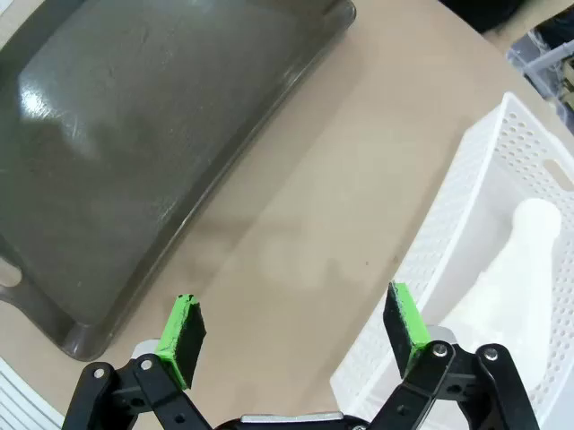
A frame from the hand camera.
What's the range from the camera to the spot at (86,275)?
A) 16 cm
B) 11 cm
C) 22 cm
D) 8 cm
C
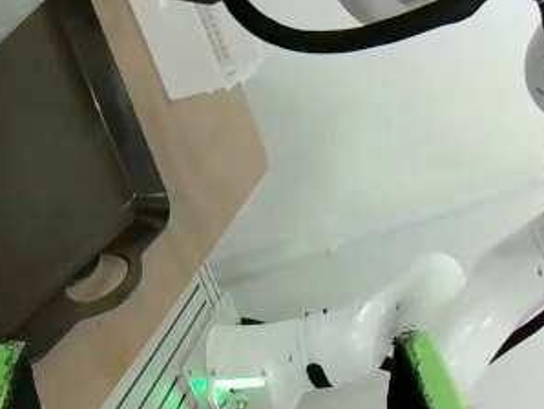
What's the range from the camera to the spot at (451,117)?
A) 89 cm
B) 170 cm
B
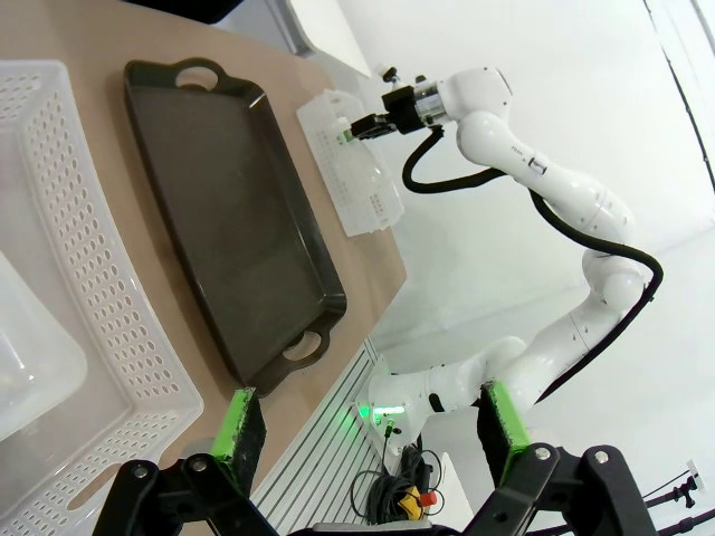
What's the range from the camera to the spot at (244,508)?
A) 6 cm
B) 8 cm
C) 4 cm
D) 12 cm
B
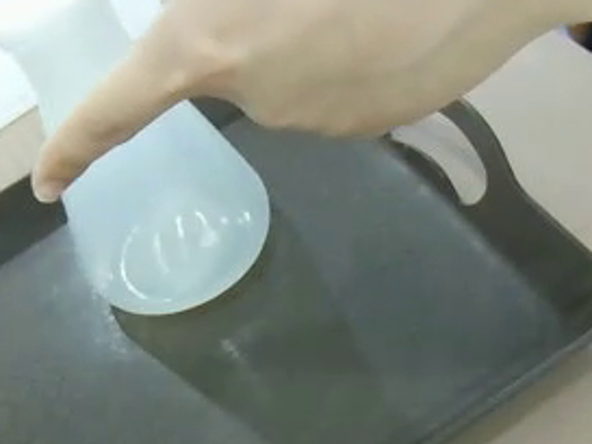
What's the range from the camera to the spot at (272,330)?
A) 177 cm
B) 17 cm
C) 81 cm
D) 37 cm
D
